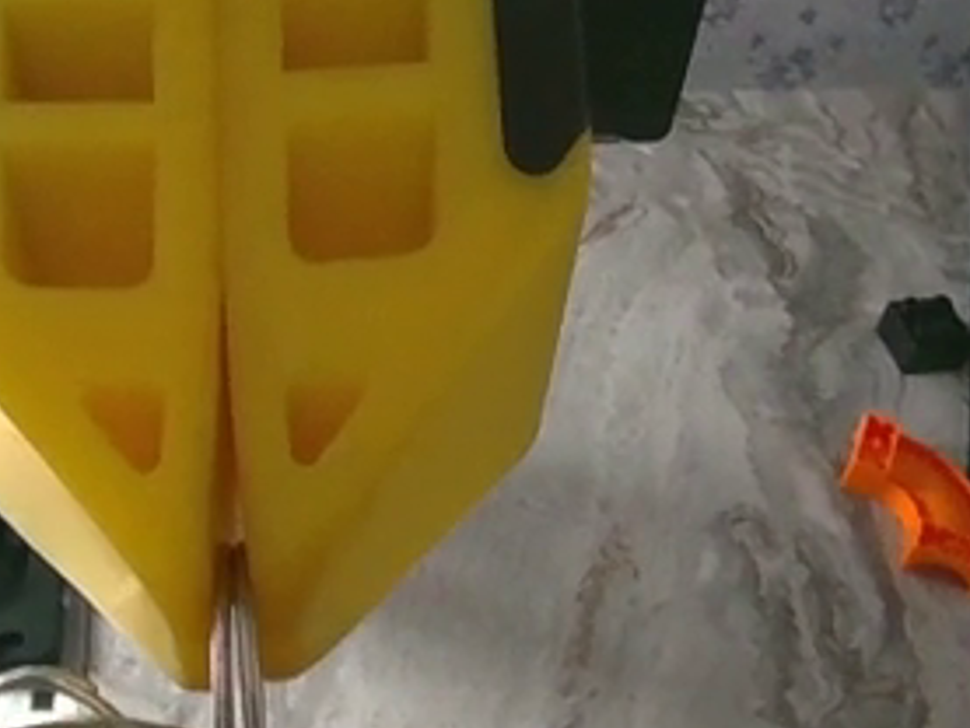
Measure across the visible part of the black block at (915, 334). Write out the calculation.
Actual span: about 4.1 cm
Edges: (877, 334), (968, 334)
Span in pixels = 968 - 877 = 91 px
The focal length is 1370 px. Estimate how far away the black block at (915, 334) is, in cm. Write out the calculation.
Distance from the camera = focal length * actual span / span in pixels = 1370 * 4.1 / 91 = 61.7 cm
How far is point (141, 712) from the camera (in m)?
0.506
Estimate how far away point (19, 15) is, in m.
0.096
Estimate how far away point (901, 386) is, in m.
0.644
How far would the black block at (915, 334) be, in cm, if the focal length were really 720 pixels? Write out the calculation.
Distance from the camera = focal length * actual span / span in pixels = 720 * 4.1 / 91 = 32.4 cm
